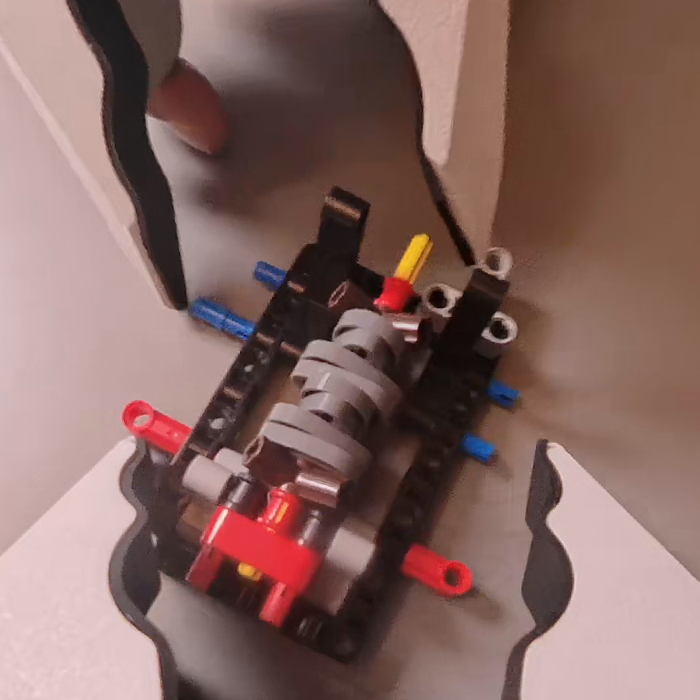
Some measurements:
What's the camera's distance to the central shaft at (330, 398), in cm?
About 13.1 centimetres
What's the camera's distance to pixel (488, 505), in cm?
About 15.5 centimetres
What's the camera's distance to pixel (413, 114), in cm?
About 20.2 centimetres
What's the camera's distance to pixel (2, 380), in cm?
About 15.7 centimetres
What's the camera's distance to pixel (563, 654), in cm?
About 7.4 centimetres
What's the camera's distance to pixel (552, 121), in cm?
About 20.5 centimetres
